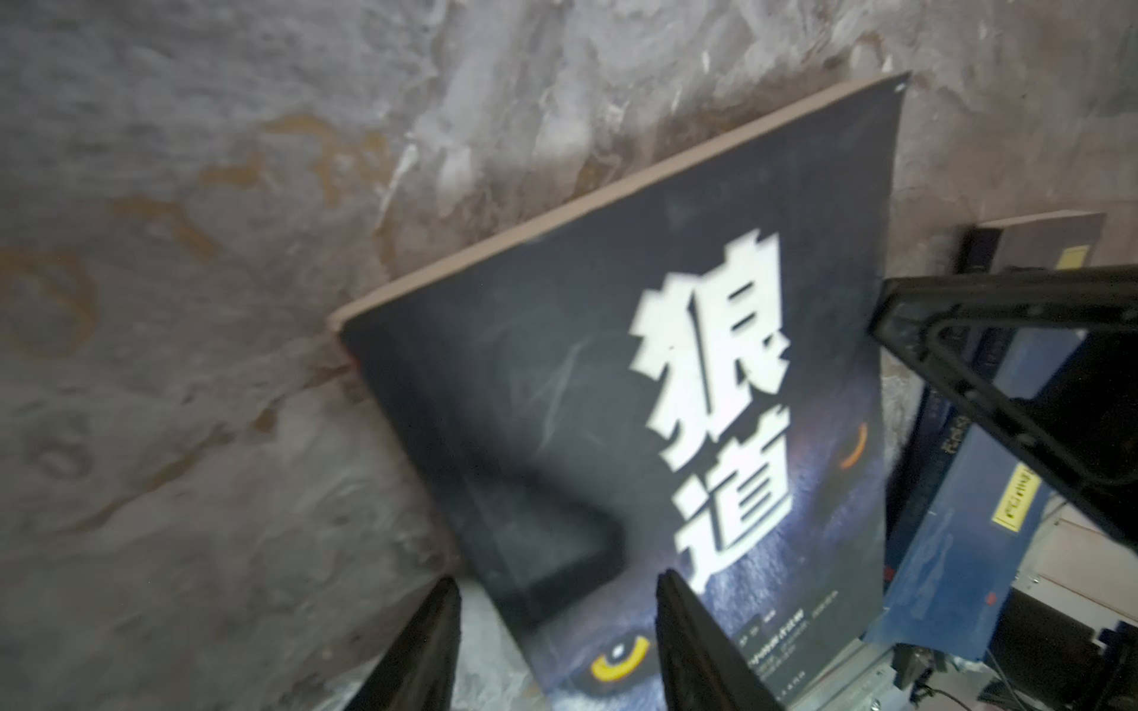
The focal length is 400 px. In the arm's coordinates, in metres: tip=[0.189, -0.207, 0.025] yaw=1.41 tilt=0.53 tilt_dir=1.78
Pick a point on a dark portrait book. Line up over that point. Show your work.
Dark portrait book: pixel (622, 376)
Going straight down, the gripper lands at: (559, 589)
Offset right in the image ≈ 0.013 m
Offset up in the image ≈ 0.049 m
Image right, in the arm's axes = (cos(yaw), sin(yaw)) = (cos(1.41), sin(1.41)) = (0.160, 0.987)
Image up, in the arm's axes = (-sin(yaw), cos(yaw)) = (-0.987, 0.160)
Move = offset right * image right + offset up * image up = 0.013 * (0.160, 0.987) + 0.049 * (-0.987, 0.160) = (-0.046, 0.021) m
Target = tip + move = (0.189, -0.207) + (-0.046, 0.021) = (0.143, -0.186) m
Length of the move = sqrt((-0.046)^2 + 0.021^2) = 0.051 m
Already lined up (within 0.02 m)? 0.051 >= 0.02, so no
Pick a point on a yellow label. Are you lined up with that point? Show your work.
Yellow label: pixel (1021, 490)
Going straight down, the gripper lands at: (559, 589)
Offset right in the image ≈ 0.260 m
Offset up in the image ≈ -0.044 m (measured parallel to the ground, though from here the point appears above the landing spot)
Image right, in the arm's axes = (cos(yaw), sin(yaw)) = (cos(1.41), sin(1.41)) = (0.160, 0.987)
Image up, in the arm's axes = (-sin(yaw), cos(yaw)) = (-0.987, 0.160)
Move = offset right * image right + offset up * image up = 0.260 * (0.160, 0.987) + (-0.044) * (-0.987, 0.160) = (0.085, 0.250) m
Target = tip + move = (0.189, -0.207) + (0.085, 0.250) = (0.274, 0.043) m
Length of the move = sqrt(0.085^2 + 0.250^2) = 0.264 m
Lined up (within 0.02 m)? 0.264 >= 0.02, so no
